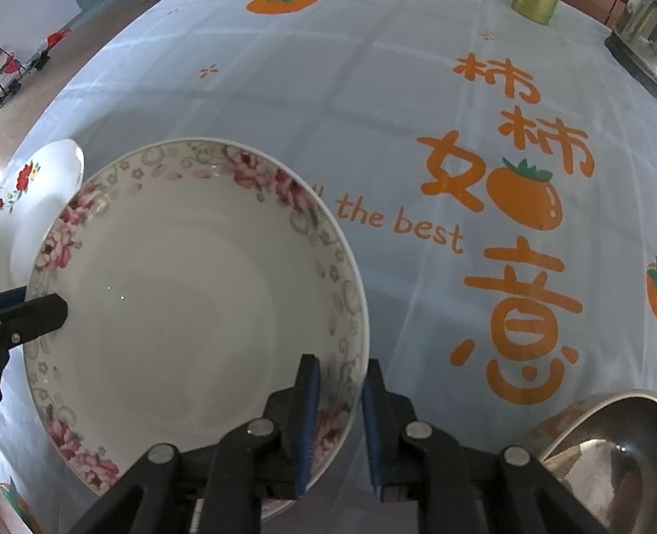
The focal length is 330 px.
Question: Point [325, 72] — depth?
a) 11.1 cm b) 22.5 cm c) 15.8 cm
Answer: b) 22.5 cm

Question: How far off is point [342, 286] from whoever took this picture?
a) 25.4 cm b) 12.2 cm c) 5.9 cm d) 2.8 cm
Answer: b) 12.2 cm

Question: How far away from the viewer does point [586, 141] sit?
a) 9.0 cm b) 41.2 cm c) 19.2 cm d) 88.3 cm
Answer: c) 19.2 cm

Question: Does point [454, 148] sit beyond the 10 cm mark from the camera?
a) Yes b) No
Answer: a) Yes

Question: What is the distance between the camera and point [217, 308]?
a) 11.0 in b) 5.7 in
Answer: b) 5.7 in

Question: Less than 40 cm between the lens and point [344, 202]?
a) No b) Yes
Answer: b) Yes

